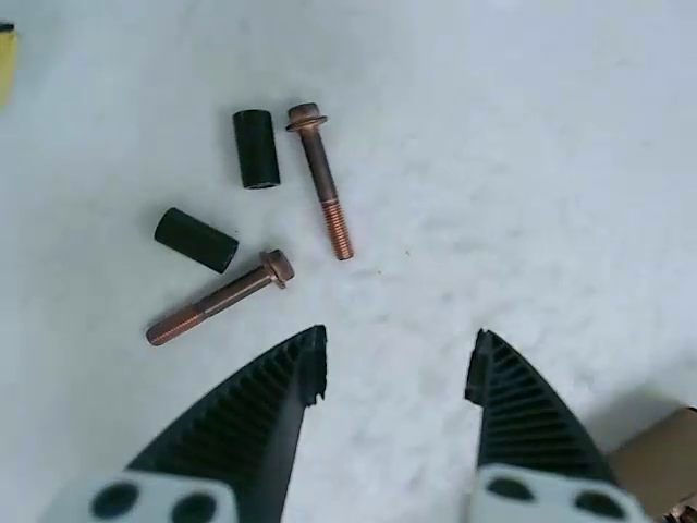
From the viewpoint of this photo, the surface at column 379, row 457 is 25.0 cm away.
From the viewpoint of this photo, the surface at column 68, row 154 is 22.1 cm away.
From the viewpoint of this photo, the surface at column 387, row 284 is 24.3 cm away.
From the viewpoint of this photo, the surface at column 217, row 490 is 7.3 cm away.
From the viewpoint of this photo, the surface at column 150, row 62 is 22.2 cm away.
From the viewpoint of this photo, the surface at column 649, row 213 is 25.8 cm away.
